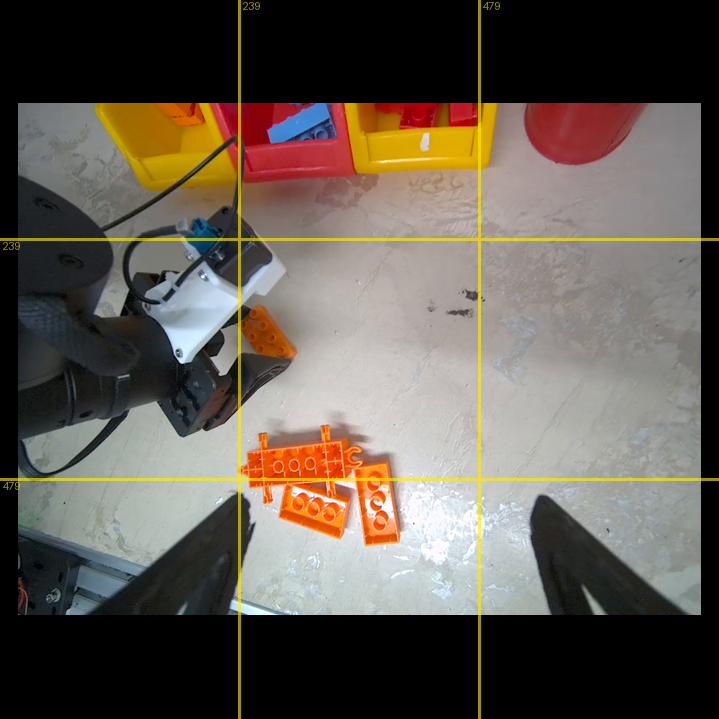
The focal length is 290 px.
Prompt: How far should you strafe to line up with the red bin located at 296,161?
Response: left by 8.5 cm

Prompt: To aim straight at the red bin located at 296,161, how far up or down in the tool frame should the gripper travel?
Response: up by 11.8 cm

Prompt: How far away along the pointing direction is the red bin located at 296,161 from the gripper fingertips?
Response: 26.0 cm

